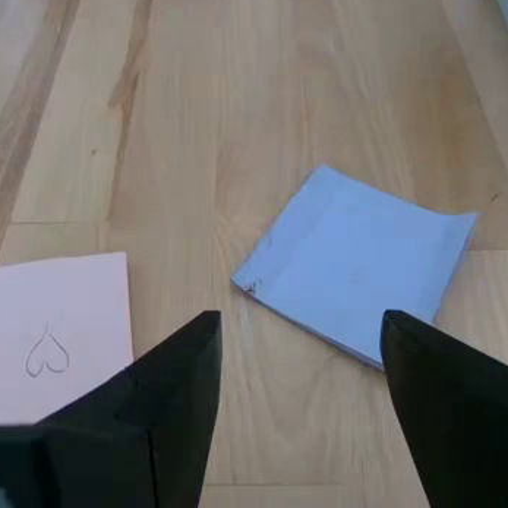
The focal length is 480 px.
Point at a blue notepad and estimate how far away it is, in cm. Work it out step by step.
Position in the image: (356, 259)
Edge pixels: (283, 211), (442, 300)
Size in the image = sqrt((442 - 283)^2 + (300 - 211)^2) = 182 px
Real size: about 7.5 cm
Depth = focal length * real size / size in the image = 480 * 7.5 / 182 = 19.8 cm
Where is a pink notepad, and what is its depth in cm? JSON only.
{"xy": [27, 347], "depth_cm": 17.0}
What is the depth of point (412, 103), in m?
0.25
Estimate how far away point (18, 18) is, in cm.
29.6
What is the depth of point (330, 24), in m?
0.29
